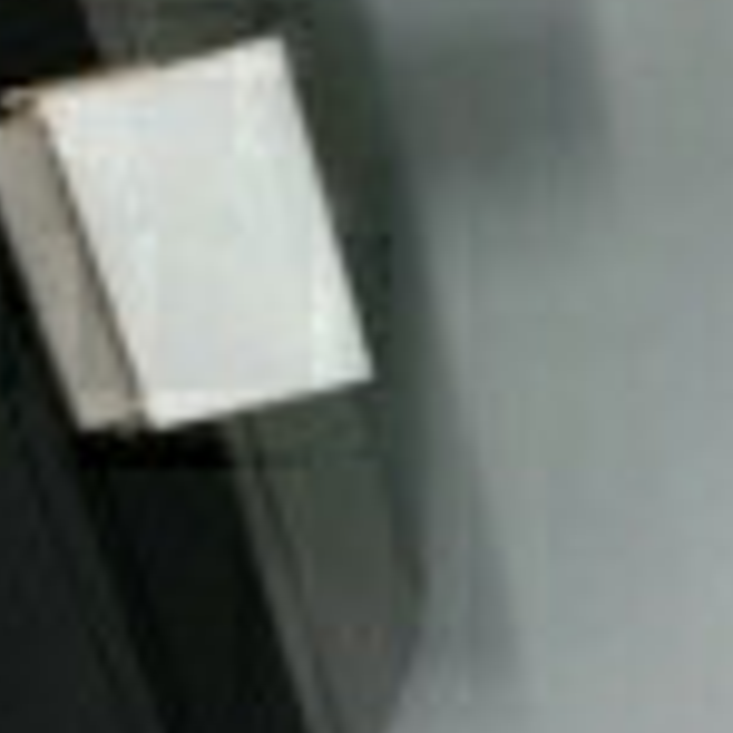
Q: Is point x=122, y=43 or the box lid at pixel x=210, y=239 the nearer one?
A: the box lid at pixel x=210, y=239
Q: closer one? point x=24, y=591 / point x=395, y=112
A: point x=24, y=591
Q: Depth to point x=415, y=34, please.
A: approximately 11.2 inches
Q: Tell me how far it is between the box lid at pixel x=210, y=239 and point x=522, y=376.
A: approximately 5.0 inches
